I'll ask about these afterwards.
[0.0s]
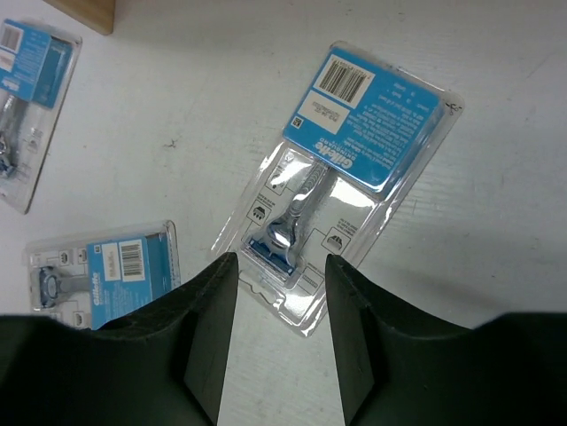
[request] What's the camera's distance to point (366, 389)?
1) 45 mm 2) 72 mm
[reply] 2
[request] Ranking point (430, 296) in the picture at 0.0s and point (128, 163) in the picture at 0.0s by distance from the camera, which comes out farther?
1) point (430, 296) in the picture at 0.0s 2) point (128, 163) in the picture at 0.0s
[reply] 2
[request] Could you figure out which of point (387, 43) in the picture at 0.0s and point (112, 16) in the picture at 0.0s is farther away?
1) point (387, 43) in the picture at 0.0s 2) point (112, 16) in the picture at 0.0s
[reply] 2
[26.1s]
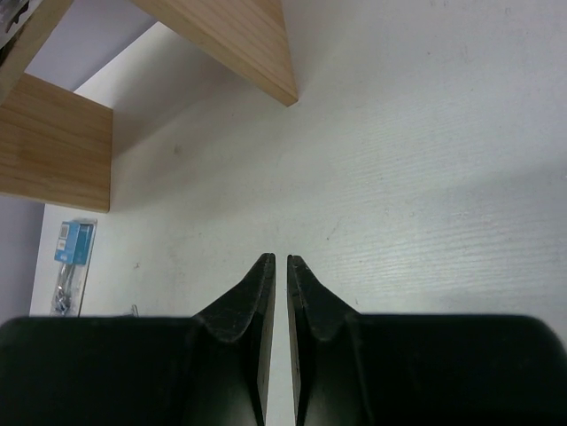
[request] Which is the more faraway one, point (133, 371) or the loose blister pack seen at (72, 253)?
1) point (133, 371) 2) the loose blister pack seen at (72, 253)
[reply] 2
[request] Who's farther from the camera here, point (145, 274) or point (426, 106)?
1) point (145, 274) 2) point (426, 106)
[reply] 1
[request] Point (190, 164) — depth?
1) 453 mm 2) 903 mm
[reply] 1
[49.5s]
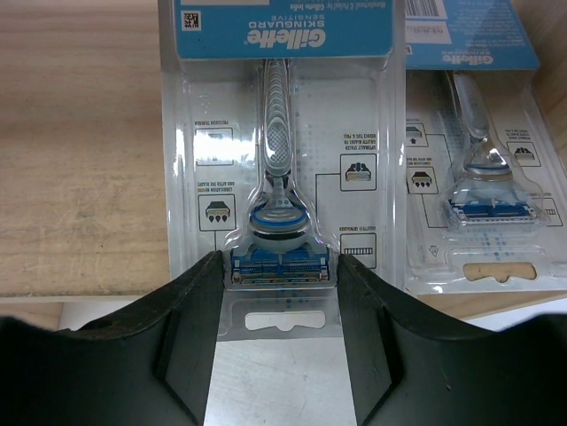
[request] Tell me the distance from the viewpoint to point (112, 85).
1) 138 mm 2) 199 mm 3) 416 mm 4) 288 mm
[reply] 2
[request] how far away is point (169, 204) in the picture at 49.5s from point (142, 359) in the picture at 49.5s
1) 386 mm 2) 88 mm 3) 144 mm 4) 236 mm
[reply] 2
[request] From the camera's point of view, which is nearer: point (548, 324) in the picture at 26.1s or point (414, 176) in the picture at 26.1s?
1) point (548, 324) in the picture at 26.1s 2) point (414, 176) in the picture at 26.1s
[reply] 1
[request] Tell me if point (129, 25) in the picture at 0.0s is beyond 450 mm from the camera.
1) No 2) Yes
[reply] 1
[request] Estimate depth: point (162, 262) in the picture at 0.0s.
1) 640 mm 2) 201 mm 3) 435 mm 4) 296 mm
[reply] 4
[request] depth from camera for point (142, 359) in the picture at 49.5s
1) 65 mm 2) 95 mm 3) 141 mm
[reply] 1
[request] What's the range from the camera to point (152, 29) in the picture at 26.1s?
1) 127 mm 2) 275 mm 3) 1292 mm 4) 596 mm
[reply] 4
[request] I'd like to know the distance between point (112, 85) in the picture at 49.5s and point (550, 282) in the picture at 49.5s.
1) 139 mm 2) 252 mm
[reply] 2
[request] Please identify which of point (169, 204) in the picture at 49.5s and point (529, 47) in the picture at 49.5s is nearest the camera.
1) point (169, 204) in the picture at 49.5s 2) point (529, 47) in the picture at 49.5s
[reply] 1
